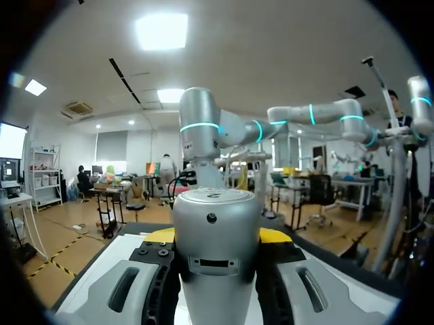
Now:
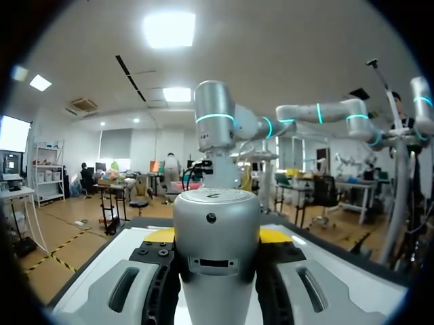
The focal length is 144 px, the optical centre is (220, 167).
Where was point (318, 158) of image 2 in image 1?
[314, 156]
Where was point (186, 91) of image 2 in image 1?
[181, 92]
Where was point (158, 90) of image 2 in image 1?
[152, 92]
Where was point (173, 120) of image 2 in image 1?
[168, 121]
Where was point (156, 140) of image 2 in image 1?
[151, 141]
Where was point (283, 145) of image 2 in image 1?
[279, 143]
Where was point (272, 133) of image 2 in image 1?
[262, 136]
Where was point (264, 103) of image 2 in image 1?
[257, 102]
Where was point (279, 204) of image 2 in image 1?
[275, 203]
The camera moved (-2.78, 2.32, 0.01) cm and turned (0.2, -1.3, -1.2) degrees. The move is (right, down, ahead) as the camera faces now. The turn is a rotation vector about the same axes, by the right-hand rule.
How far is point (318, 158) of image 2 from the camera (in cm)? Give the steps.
Same point in image 1: (314, 156)
Lens distortion: too large to triangulate
Estimated depth ~ 461.3 cm
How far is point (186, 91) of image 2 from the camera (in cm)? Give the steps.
Same point in image 1: (181, 92)
Lens distortion: too large to triangulate
Estimated depth ~ 274.5 cm
